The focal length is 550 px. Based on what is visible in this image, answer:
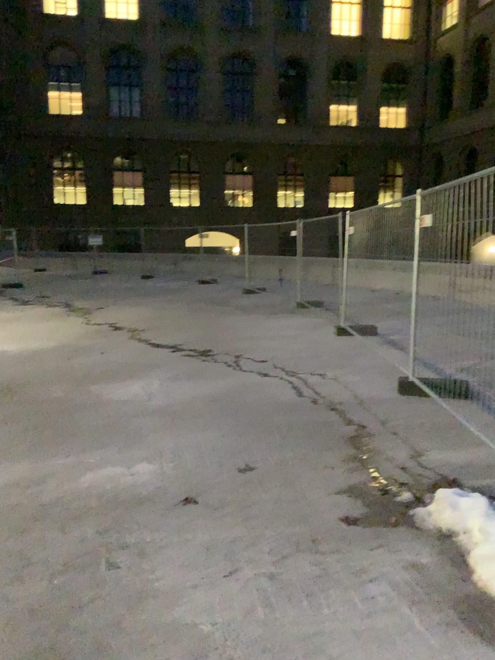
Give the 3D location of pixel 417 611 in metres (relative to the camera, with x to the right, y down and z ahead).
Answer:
(0.68, 1.15, 2.18)

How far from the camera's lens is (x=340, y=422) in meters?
4.53

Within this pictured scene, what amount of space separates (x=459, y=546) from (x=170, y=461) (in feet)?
6.25

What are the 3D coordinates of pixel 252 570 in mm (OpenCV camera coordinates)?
(28, 1117, 2467)

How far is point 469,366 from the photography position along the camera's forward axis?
4117 mm

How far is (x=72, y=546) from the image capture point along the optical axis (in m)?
2.65

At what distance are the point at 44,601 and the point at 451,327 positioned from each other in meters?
3.38

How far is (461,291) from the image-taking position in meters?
4.22

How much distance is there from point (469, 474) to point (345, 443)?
0.91 metres

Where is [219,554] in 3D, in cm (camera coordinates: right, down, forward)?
(-13, 110, 259)

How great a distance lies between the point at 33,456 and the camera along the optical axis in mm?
3824

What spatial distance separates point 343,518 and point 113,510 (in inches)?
49.6

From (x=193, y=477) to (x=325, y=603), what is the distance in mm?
1420

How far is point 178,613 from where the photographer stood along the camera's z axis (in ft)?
7.15

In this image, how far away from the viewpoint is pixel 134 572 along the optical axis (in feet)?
8.03

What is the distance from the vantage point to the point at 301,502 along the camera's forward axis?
3129mm

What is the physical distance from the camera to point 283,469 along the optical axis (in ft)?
11.8
